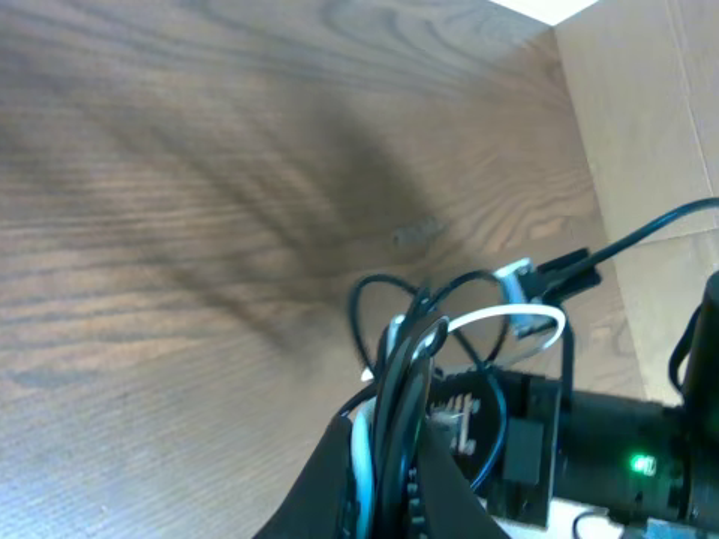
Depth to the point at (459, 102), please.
59.3 cm.
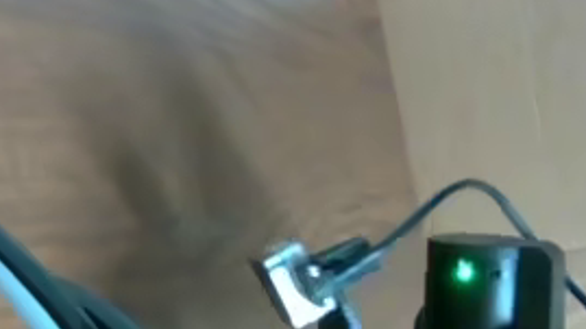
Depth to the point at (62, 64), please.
45.6 cm.
